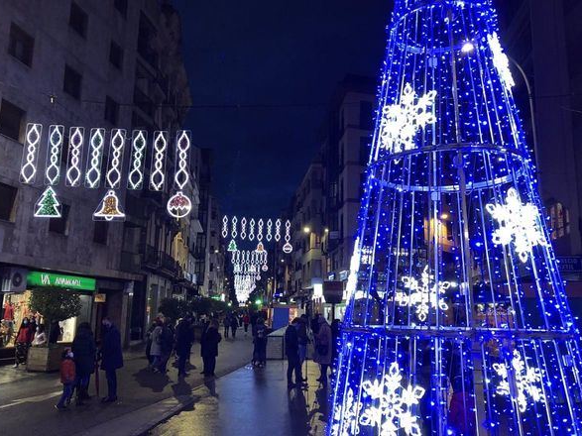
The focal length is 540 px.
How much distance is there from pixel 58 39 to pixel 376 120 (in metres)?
19.6

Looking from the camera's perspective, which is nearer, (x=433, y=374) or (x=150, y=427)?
(x=433, y=374)

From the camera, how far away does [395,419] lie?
6306 mm

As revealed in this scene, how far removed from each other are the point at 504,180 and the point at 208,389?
33.7 ft

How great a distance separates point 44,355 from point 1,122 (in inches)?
324

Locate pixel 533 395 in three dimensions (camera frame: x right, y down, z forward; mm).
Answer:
(2540, 1861, 5621)

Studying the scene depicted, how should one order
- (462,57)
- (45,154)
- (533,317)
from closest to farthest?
(462,57)
(533,317)
(45,154)

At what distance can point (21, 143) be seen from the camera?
19565mm

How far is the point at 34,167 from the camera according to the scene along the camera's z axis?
16885mm

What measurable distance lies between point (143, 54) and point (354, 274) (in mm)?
28858

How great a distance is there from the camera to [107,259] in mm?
26084

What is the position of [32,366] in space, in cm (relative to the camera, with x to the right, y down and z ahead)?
(-848, 486, 1754)

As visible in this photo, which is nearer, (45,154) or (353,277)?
(353,277)

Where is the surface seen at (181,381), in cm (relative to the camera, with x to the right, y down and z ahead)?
(-324, 485, 1595)

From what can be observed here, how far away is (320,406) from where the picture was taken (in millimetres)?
11730

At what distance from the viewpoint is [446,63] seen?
7.71 m

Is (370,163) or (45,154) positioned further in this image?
(45,154)

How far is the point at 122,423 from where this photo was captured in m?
9.51

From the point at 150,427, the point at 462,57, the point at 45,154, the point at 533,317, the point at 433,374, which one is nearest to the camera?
the point at 433,374

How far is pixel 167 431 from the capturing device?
30.5 ft

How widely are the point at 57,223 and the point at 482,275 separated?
1961 centimetres

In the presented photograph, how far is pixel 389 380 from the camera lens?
222 inches

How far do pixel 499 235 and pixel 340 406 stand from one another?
8.58 ft
